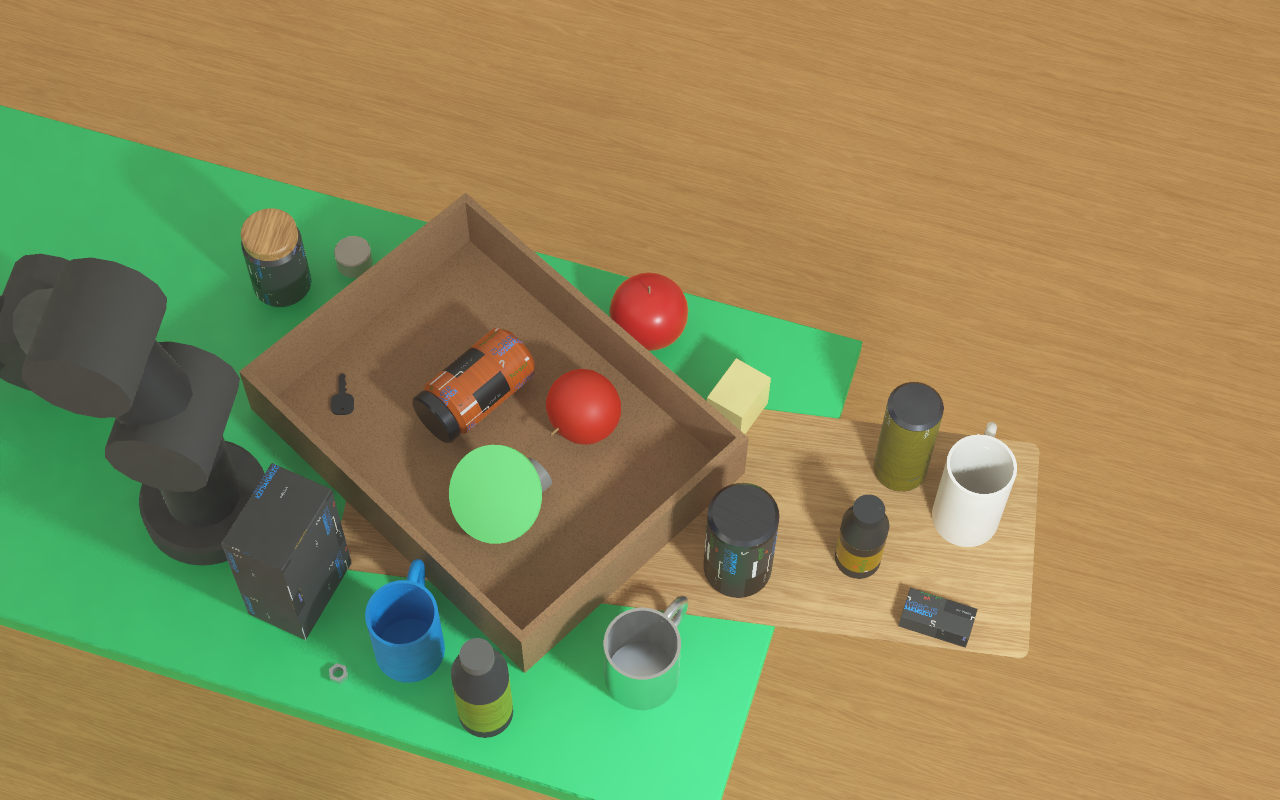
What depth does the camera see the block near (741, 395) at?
Along the camera's viewing axis, the block near (741, 395) is 2.08 m out.
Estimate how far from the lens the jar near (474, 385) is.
Judging by eye, the jar near (474, 385) is 2.07 m from the camera.
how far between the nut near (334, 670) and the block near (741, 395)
Measured in 3D, the distance from the nut near (334, 670) to the block near (741, 395) is 0.47 m.
